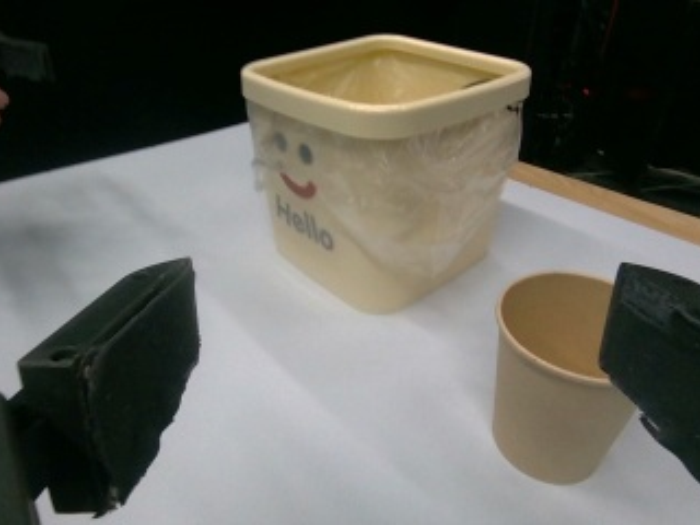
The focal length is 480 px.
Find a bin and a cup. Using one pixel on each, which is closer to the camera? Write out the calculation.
Bin: pixel (381, 112), depth ≈ 24.6 cm
Cup: pixel (563, 410), depth ≈ 19.3 cm
Comparison: 19.3 < 24.6
Closer to the camera: cup
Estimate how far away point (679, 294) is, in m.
0.07
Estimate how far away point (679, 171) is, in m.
1.82
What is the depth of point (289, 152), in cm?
31.4
